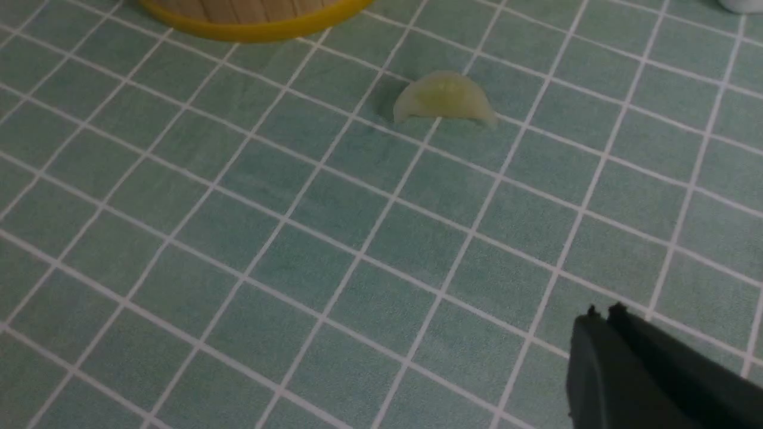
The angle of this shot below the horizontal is 63 deg.
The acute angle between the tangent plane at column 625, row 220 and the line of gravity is 90 deg.
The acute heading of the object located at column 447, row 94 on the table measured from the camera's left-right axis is 6 deg.
